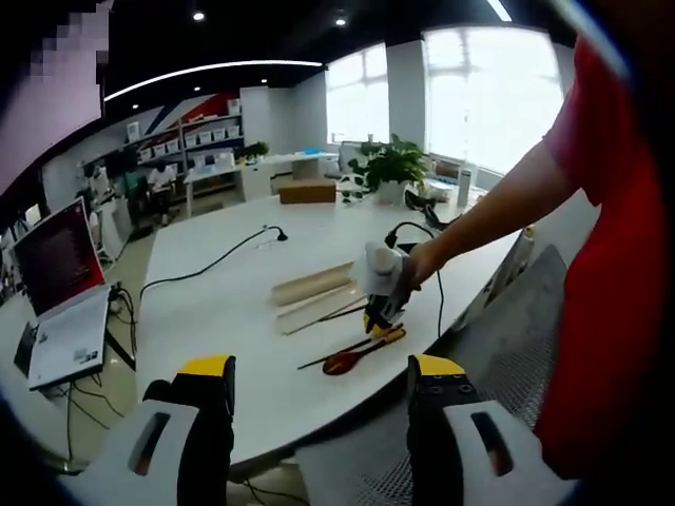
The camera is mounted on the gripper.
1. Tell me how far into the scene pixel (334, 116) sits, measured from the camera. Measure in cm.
406.9 cm.
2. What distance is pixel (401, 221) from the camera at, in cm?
91.5 cm.
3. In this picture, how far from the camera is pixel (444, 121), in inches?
87.2 in.
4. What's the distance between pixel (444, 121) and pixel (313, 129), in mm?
3484 mm.
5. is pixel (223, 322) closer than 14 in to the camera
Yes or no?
No.
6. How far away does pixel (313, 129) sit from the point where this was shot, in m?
4.813 m.
